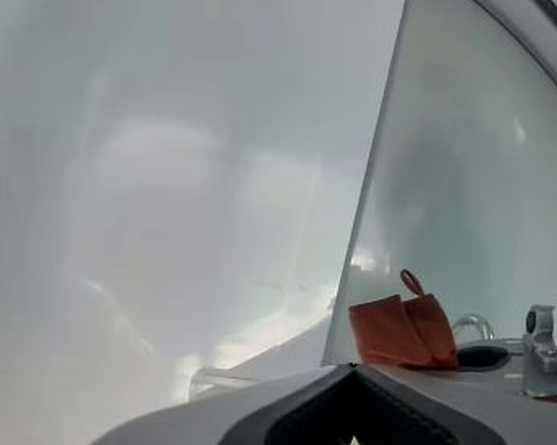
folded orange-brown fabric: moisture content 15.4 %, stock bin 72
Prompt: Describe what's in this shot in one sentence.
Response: A folded orange-brown piece of fabric with a hanging loop sits by some metal fittings, in front of large glossy grey-white surfaces, with a dark V shape at the bottom edge.

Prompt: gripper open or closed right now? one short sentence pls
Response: It looks closed, with the finger tips meeting.

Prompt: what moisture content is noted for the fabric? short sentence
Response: The fabric's moisture content is noted as 15.4 %.

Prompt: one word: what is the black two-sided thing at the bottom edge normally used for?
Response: Grasping

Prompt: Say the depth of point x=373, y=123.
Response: About 49.4 cm from the camera.

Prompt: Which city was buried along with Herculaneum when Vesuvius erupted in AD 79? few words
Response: Pompeii, in Roman Italy

